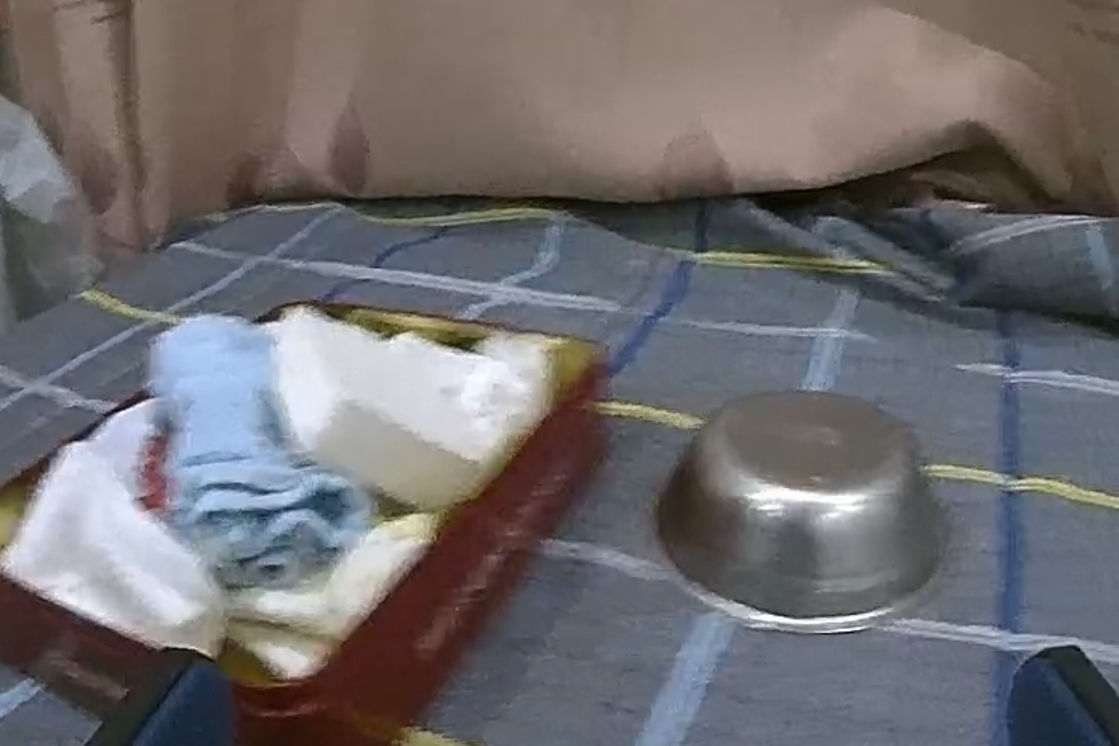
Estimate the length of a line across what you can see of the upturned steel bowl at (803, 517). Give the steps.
Actual span ≈ 11.3 cm
Opposite edges: (655, 511), (943, 511)
Span in pixels = 943 - 655 = 288 px
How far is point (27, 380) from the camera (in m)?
0.478
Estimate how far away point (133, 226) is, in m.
0.761
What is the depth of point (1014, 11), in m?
0.529
